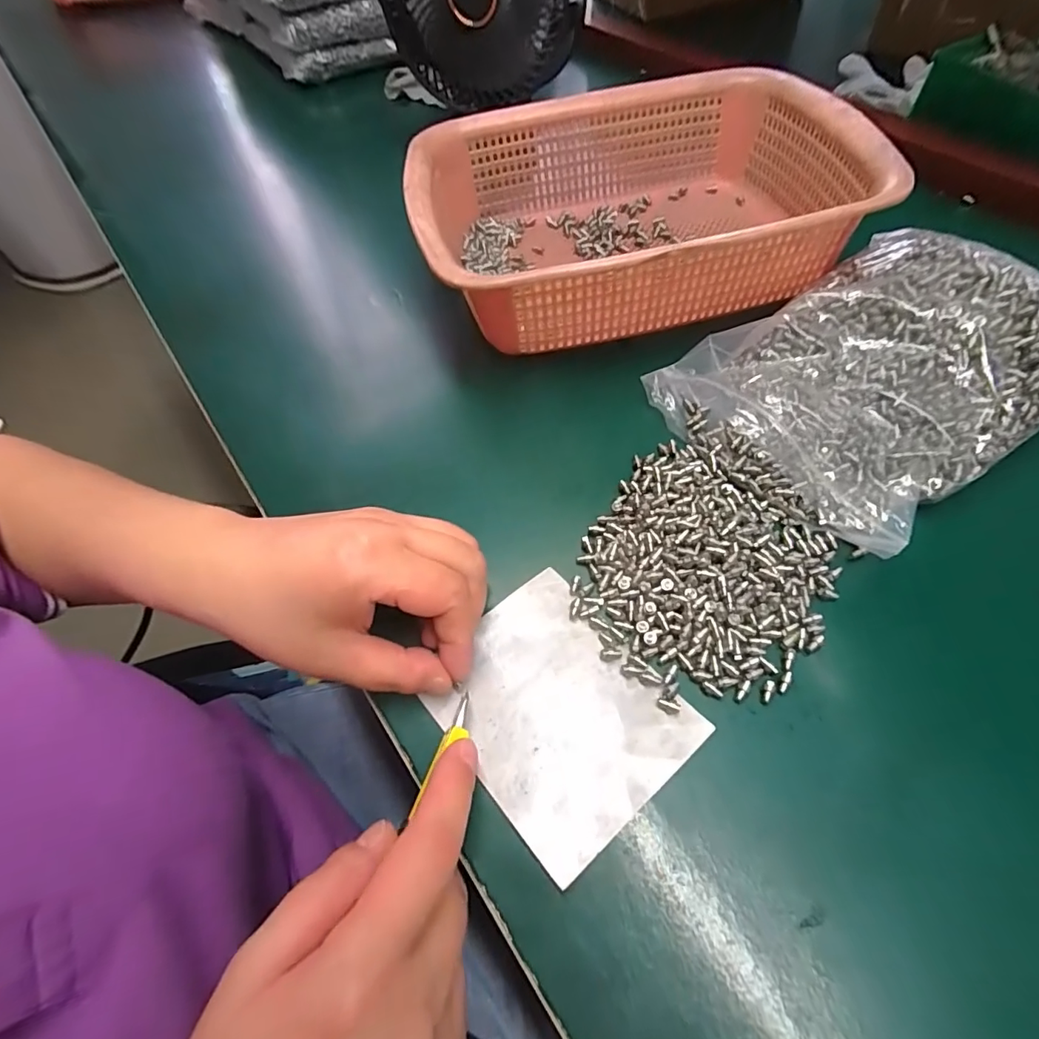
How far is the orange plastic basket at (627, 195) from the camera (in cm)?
35.9
